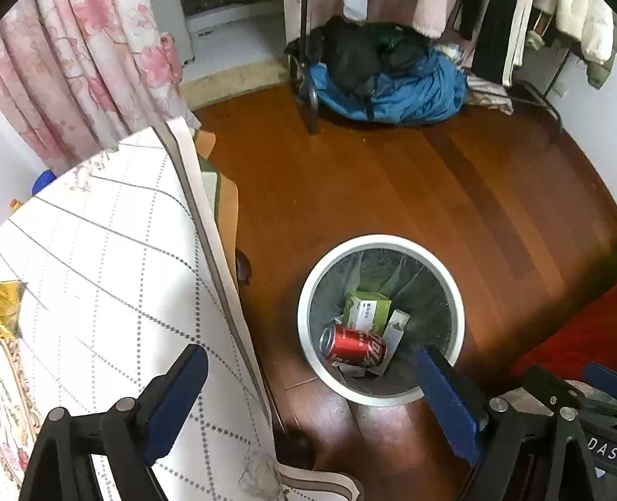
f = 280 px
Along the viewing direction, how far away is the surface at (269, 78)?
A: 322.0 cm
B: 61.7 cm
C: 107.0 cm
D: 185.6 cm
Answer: C: 107.0 cm
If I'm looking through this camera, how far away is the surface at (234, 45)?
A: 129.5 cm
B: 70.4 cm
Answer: A: 129.5 cm
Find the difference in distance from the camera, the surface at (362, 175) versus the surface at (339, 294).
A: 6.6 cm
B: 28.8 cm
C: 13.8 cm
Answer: B: 28.8 cm
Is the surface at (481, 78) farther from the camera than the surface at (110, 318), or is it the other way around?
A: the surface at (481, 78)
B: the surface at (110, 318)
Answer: A: the surface at (481, 78)
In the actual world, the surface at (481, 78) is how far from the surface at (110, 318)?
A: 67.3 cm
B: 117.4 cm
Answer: B: 117.4 cm
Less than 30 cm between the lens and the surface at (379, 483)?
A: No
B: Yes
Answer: A: No
